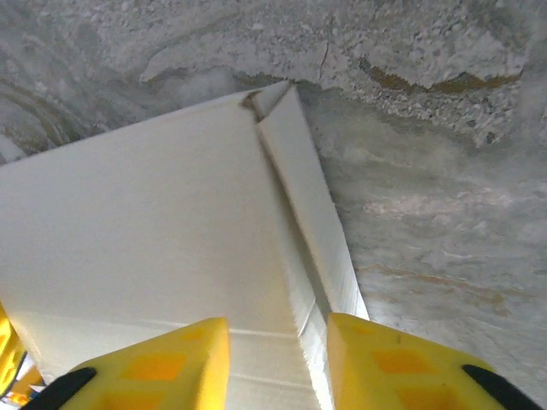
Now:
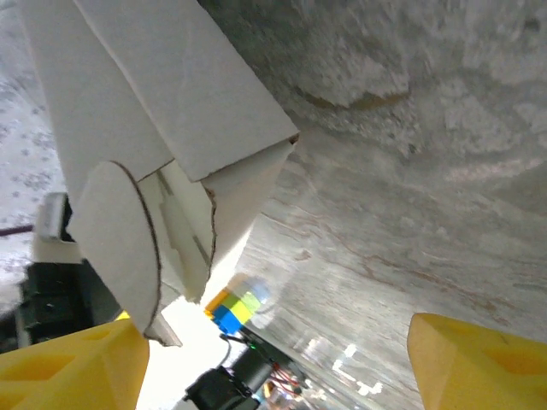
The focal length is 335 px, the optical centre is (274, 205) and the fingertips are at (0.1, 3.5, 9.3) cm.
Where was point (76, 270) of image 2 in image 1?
out of view
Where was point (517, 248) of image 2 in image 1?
out of view
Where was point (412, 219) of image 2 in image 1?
[450, 216]
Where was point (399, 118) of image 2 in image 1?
[492, 103]
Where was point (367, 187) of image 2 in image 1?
[406, 183]
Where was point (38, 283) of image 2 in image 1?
out of view
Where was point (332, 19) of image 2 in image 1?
out of view
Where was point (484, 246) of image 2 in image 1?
[522, 236]
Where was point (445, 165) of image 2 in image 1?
[521, 154]
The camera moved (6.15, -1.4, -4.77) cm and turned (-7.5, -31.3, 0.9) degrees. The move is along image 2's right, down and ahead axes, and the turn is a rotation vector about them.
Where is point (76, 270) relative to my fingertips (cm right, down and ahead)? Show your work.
Match in image 1: out of view, so can't triangulate
Estimated depth ≈ 25.9 cm
Right of the camera ≈ -15.5 cm
Down from the camera ≈ 5.1 cm
From the fingertips = (right, down, depth) − fingertips = (-15.5, 5.1, 25.9) − (0.1, 3.5, 9.3) = (-15.6, 1.6, 16.6) cm
Would the fingertips close on that exact spot? no
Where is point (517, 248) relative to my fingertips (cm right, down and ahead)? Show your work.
Match in image 1: out of view, so can't triangulate
Estimated depth ≈ 9.0 cm
Right of the camera = (x − centre x) × depth / focal length = (517 − 274) × 9.0 / 335 = 6.5 cm
Down from the camera = (y − centre y) × depth / focal length = (248 − 205) × 9.0 / 335 = 1.2 cm
From the fingertips = (right, down, depth) − fingertips = (6.5, 1.2, 9.0) − (0.1, 3.5, 9.3) = (6.4, -2.3, -0.3) cm
Would the fingertips close on that exact spot? no
